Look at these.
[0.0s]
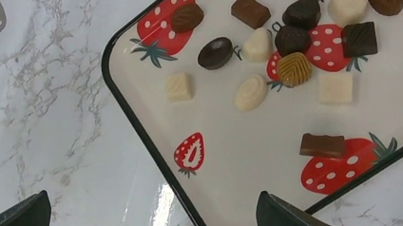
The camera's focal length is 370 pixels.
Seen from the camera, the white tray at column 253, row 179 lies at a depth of 34.2cm.
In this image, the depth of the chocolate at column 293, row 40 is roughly 33.8cm.
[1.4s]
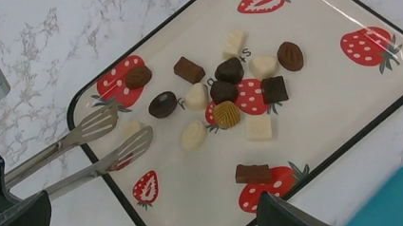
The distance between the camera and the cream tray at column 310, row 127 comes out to 40.0cm.
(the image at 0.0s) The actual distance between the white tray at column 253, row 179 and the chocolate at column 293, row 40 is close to 13.3cm.
